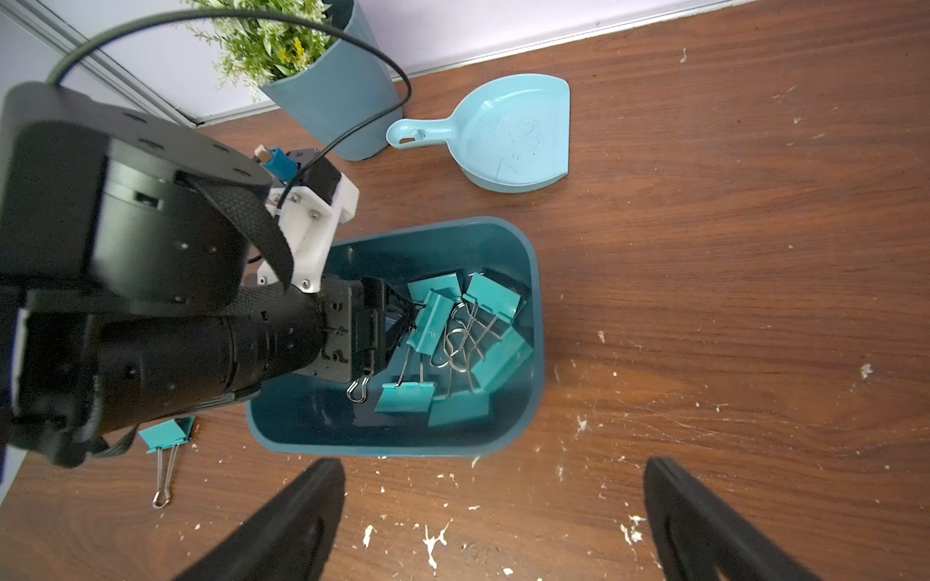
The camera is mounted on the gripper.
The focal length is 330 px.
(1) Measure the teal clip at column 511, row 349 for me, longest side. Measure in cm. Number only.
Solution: 5.2
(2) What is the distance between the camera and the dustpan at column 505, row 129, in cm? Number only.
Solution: 37.9
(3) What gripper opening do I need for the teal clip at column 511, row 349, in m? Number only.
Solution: 0.029
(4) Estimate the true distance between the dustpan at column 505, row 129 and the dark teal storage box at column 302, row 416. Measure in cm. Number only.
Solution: 35.2
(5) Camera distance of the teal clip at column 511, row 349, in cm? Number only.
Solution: 27.3
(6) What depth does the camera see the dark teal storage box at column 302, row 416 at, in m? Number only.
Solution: 0.298
